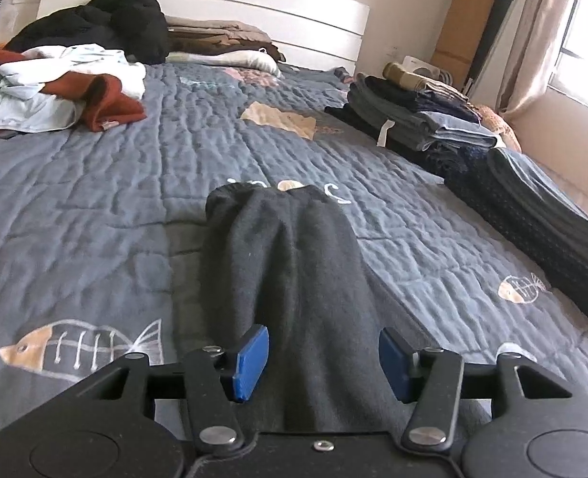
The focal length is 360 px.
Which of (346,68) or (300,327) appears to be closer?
(300,327)

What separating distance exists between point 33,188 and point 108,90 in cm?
23.2

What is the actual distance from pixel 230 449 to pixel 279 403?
0.165 meters

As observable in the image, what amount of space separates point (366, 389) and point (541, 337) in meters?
0.299

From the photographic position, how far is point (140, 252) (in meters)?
0.312

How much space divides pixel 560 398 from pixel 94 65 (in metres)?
0.850

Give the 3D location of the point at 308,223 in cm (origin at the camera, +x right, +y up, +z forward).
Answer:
(1.5, 1.5, 36.3)

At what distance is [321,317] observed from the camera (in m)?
0.260

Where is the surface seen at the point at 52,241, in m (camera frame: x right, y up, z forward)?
(-0.231, -0.001, 0.284)

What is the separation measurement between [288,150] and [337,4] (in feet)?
4.476

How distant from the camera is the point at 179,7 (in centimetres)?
127.3

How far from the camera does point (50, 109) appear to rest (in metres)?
0.479

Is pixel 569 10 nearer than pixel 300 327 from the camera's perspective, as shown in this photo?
No

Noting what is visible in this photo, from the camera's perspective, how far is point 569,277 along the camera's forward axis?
45.4 centimetres

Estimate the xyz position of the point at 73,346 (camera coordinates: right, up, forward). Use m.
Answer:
(-0.157, -0.073, 0.208)

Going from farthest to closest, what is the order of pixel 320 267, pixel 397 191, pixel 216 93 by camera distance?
pixel 216 93, pixel 397 191, pixel 320 267

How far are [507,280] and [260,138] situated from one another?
20.32 inches

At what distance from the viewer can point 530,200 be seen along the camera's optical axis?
0.558 metres

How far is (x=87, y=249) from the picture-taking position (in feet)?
0.956

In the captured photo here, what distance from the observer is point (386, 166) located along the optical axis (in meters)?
0.721

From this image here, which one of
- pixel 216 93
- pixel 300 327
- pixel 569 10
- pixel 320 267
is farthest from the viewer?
pixel 569 10

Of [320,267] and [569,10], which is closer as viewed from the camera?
[320,267]

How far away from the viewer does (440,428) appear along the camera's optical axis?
0.057 metres
